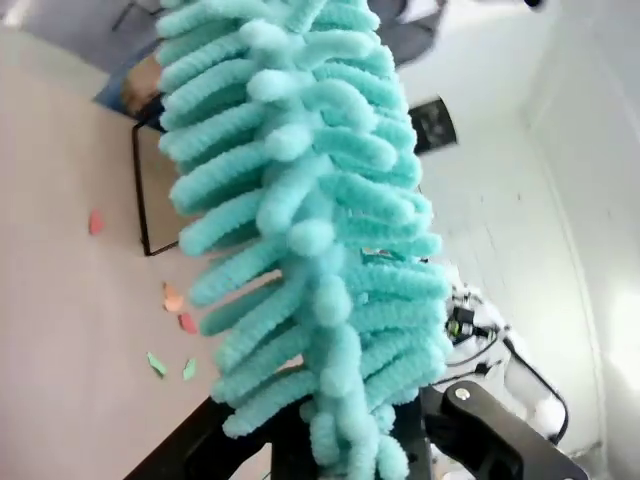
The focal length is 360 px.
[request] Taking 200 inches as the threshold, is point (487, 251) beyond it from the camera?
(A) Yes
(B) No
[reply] B
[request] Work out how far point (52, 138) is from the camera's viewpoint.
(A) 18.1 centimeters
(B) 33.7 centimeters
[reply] B
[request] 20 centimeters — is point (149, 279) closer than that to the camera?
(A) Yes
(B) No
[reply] B
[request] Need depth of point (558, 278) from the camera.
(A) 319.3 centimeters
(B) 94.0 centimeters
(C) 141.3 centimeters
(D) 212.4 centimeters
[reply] A
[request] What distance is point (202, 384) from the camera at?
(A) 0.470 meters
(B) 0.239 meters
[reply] A
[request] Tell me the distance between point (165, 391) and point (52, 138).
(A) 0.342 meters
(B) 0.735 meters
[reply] A
